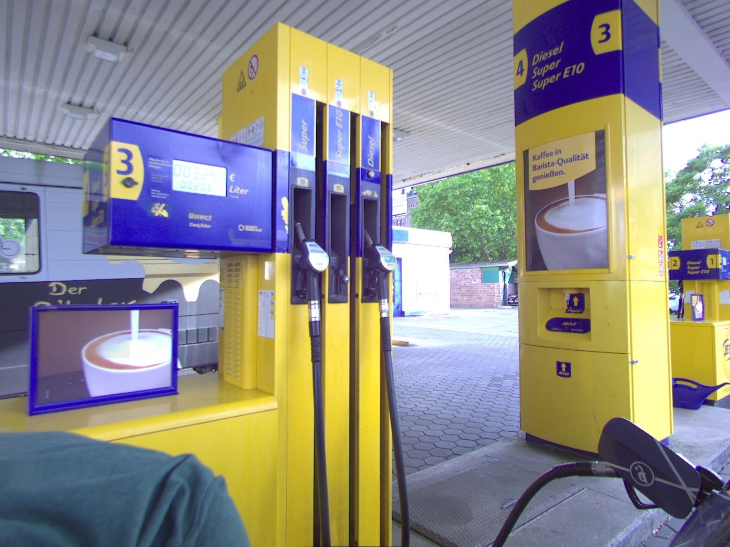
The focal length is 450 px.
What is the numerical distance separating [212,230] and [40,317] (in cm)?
415

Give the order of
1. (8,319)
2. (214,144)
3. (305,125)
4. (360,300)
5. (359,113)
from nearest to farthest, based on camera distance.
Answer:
(214,144) → (359,113) → (305,125) → (8,319) → (360,300)

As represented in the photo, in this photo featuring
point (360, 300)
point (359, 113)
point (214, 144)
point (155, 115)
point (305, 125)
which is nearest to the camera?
point (155, 115)

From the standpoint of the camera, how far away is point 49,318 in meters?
4.36

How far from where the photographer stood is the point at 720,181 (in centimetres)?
2448

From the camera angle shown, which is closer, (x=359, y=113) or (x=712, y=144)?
(x=359, y=113)

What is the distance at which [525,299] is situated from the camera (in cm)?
379

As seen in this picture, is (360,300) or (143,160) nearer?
(143,160)

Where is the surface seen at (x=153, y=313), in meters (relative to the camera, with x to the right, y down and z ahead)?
(-2.30, 0.42, 4.92)

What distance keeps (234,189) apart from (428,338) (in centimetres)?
1199

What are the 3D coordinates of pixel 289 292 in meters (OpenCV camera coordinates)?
(-3.63, 0.89, 21.58)

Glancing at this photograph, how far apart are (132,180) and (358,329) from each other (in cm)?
942

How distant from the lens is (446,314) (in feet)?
81.5

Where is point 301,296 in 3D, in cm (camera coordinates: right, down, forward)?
(-293, 103, 2080)

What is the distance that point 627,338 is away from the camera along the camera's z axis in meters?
14.6

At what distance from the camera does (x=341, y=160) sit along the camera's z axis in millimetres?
1534

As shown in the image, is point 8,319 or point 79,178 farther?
point 79,178

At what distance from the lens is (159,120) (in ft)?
3.99

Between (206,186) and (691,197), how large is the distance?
2842cm

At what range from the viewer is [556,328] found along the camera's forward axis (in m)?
17.6

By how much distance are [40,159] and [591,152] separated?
508cm

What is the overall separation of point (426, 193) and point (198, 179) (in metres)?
41.3

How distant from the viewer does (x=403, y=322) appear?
64.1ft
